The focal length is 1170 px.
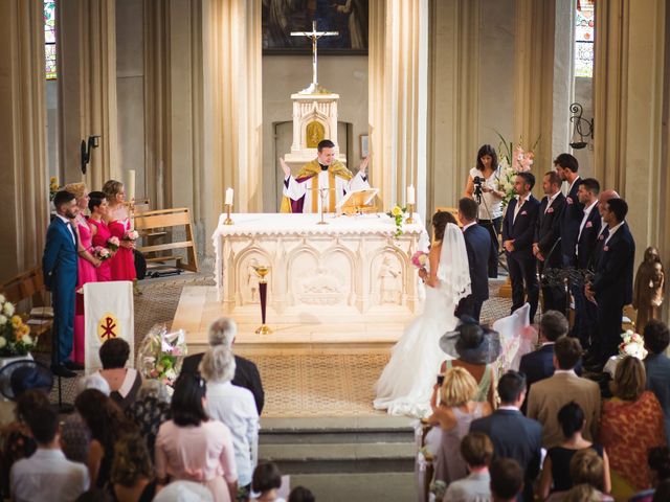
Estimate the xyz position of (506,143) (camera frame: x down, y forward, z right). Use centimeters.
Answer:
(-151, 1655, 241)

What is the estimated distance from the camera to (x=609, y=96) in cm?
1098

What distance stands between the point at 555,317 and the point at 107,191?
5357mm

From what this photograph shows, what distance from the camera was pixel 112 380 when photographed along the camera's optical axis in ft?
21.2

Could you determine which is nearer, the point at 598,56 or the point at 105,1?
the point at 598,56

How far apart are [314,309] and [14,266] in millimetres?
2879

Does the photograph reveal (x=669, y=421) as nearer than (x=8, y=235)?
Yes

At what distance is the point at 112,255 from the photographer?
10.2 m

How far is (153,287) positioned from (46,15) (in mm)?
5724

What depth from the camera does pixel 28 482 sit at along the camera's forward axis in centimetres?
524

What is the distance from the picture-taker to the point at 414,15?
12055 mm

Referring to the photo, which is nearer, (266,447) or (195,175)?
(266,447)

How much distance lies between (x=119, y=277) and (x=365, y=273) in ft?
7.74

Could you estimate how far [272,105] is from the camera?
17984mm

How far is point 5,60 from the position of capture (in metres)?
11.0

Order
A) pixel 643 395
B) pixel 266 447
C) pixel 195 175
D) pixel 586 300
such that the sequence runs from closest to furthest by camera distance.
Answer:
pixel 643 395 → pixel 266 447 → pixel 586 300 → pixel 195 175

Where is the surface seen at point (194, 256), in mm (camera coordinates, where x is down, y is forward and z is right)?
(74, 15055, -1804)

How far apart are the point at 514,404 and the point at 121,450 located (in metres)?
1.92

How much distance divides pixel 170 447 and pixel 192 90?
1111 centimetres

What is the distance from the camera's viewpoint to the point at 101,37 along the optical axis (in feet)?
48.0

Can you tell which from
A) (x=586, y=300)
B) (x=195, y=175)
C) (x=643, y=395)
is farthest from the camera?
(x=195, y=175)

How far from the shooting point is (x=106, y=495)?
4.77 metres

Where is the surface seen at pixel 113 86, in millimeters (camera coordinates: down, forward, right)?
(-2078, 14805, -2790)
